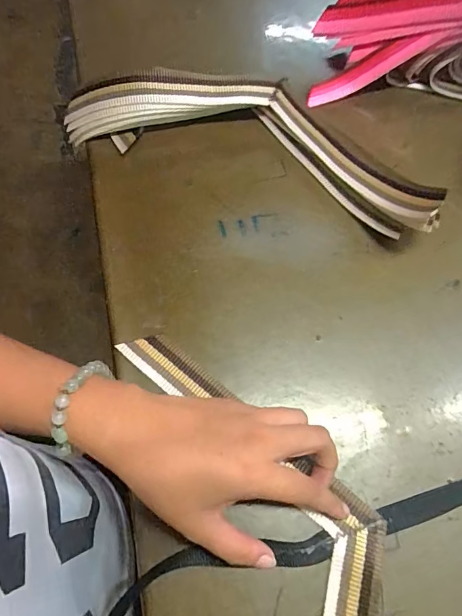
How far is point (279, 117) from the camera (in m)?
0.353
